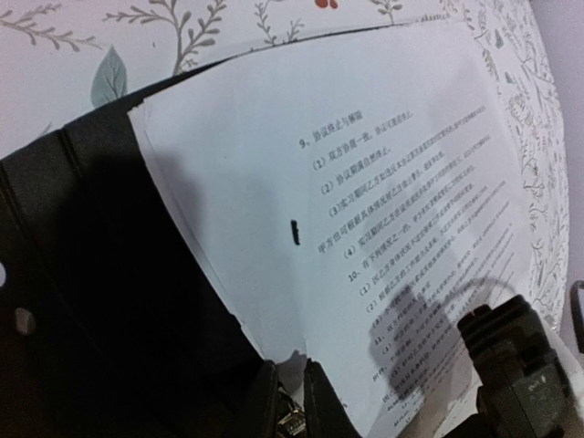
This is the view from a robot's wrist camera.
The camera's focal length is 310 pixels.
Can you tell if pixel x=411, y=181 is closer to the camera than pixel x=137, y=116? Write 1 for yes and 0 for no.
0

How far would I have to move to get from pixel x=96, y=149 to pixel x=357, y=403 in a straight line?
13.5 centimetres

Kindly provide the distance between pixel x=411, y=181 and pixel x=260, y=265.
7.9 centimetres

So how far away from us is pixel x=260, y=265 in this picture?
9.3 centimetres

